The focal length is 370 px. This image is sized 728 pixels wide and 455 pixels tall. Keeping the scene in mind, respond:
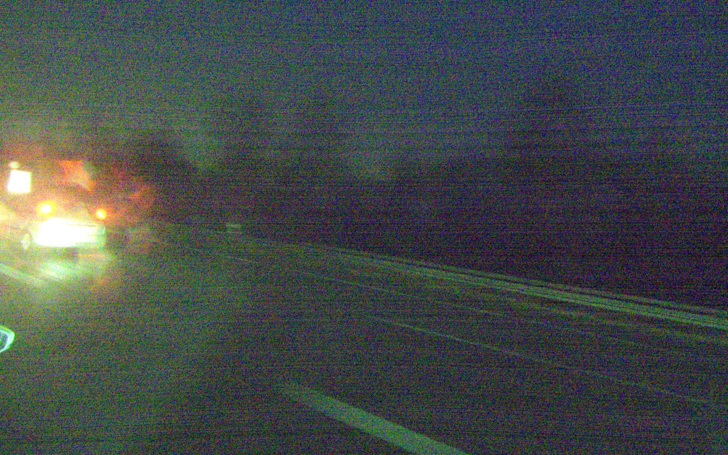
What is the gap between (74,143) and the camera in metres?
39.9

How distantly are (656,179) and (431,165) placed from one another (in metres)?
10.6

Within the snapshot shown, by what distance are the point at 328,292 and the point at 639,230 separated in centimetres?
1569

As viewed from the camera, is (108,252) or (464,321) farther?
(108,252)

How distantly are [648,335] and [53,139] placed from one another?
50.3 metres

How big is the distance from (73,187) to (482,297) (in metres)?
43.7

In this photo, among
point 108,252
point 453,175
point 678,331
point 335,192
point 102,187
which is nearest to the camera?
point 108,252

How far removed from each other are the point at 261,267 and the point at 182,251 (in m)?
3.93

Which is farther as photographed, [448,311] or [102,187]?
[102,187]

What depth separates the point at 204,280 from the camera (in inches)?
347

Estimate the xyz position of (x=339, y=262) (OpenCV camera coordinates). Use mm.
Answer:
(-1268, 1142, 17914)

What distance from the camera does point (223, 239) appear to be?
23.2m

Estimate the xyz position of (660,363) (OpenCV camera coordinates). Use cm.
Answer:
(536, 220, 680)

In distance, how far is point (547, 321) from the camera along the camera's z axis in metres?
9.86

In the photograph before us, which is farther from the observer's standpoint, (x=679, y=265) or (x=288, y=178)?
(x=288, y=178)

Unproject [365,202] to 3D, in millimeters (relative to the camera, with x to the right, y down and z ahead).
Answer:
(-28, -2280, 25382)

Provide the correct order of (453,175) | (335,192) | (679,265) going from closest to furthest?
(679,265)
(453,175)
(335,192)

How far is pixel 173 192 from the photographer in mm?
37734

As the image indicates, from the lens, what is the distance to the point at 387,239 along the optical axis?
69.7ft

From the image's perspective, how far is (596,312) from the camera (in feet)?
40.8

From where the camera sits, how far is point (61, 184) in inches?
1554

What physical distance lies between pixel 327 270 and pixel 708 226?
16570 millimetres

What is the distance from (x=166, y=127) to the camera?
35.5 m
